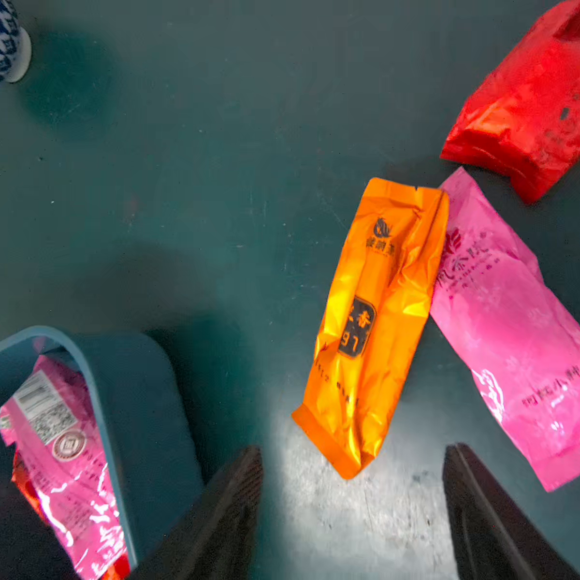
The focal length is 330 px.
Figure out whether the blue storage box located at 2,542 lies left or right of the hand.
left
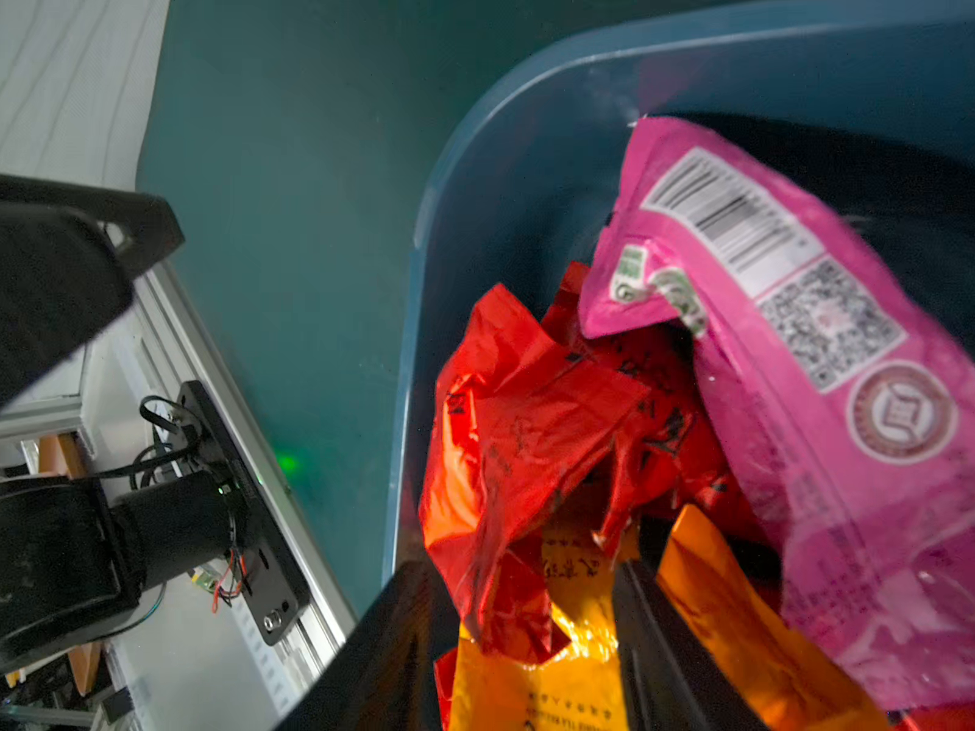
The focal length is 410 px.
Figure out whether the pink tea bag located at 911,493 lies left or right of the hand.
right
